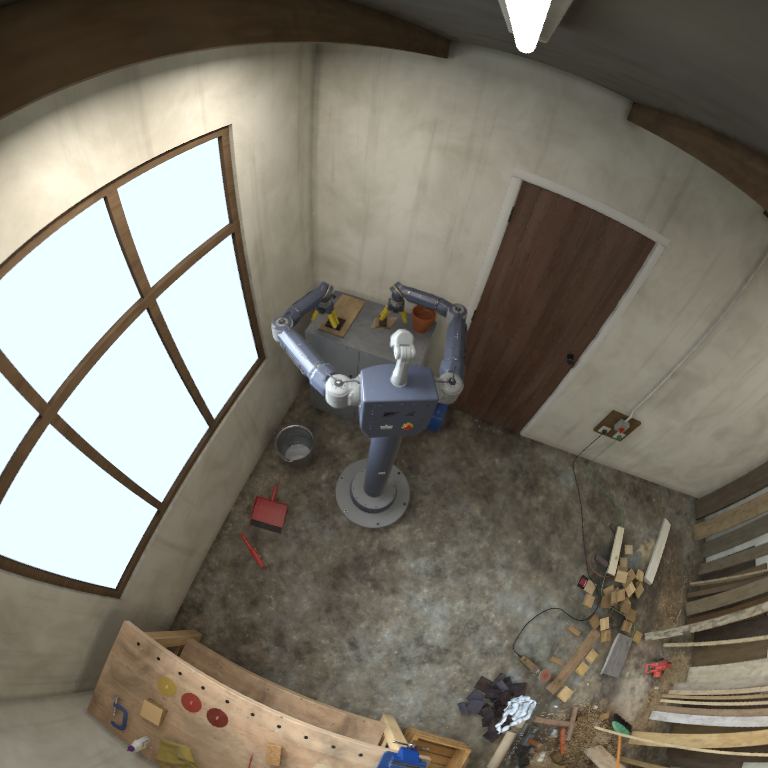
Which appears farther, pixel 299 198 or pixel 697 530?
pixel 697 530

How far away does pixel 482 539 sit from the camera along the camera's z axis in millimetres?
2351

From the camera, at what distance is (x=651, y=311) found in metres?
1.61

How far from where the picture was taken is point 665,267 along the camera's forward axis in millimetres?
1387

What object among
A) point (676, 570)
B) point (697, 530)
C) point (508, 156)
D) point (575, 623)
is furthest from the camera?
point (697, 530)

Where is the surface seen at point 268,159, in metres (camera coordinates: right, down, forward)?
(-0.535, -1.040, 1.338)

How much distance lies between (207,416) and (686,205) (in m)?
2.70

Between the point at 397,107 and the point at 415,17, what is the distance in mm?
909

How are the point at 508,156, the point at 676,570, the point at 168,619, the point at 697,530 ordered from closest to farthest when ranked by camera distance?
1. the point at 508,156
2. the point at 168,619
3. the point at 676,570
4. the point at 697,530

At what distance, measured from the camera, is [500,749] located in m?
1.35

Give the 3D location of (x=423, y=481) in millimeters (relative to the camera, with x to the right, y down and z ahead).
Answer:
(300, 741, 2591)

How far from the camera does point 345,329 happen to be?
2.16 metres

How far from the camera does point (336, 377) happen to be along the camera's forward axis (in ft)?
4.66

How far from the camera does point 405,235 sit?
1902 millimetres

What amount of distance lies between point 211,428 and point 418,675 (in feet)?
6.68

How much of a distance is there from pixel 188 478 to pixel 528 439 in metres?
2.65

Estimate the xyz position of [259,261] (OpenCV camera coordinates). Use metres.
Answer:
(-0.641, -0.630, 1.658)

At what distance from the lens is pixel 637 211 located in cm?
126.3

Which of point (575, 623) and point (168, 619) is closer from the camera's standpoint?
point (168, 619)

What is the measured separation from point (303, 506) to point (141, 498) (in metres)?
1.24

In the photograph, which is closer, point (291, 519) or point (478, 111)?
point (478, 111)

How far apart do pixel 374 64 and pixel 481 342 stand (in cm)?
183.1

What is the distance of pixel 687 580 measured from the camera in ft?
6.89
